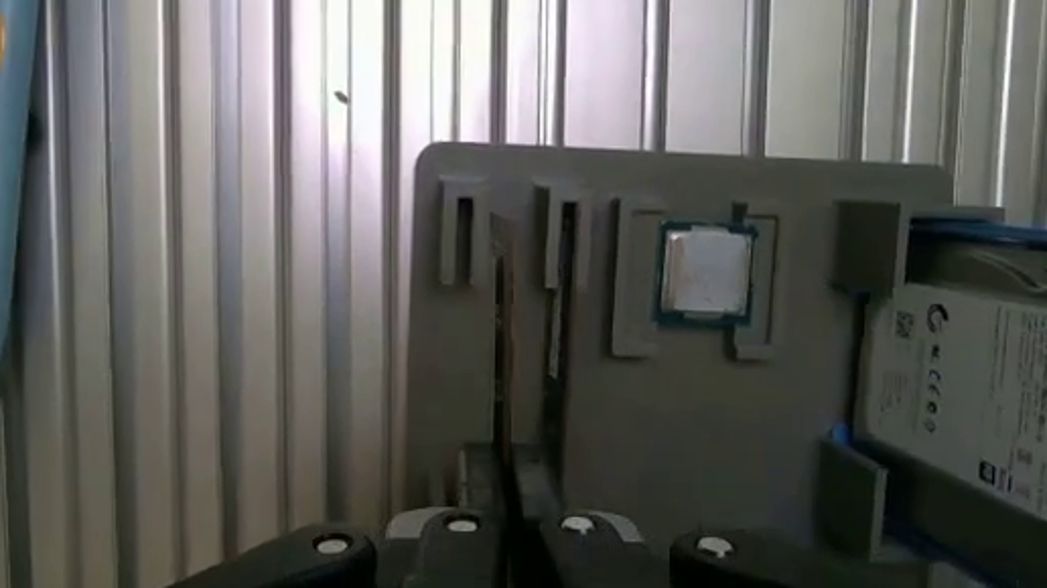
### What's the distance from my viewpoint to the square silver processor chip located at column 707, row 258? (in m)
0.286

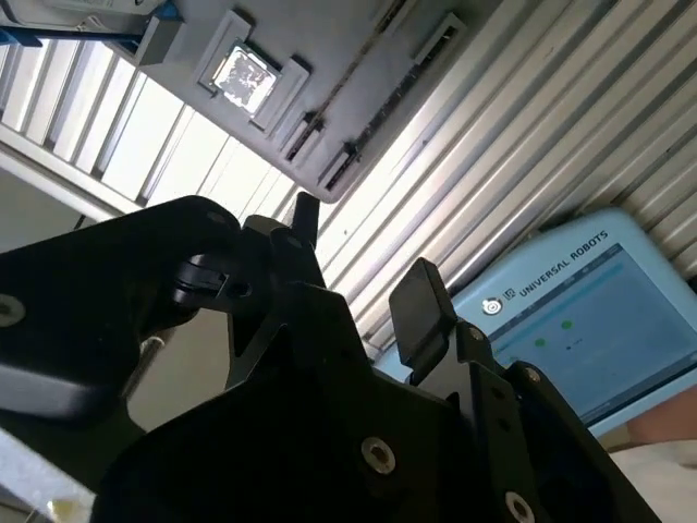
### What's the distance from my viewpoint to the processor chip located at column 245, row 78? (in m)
0.295

